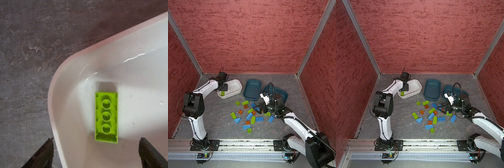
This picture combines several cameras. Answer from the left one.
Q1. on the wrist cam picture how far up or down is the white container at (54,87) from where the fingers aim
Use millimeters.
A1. 27 up

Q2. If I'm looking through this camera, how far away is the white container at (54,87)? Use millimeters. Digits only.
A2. 120

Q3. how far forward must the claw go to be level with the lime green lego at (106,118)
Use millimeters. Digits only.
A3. 58

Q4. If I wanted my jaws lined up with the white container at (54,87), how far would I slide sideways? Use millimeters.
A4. 42 left

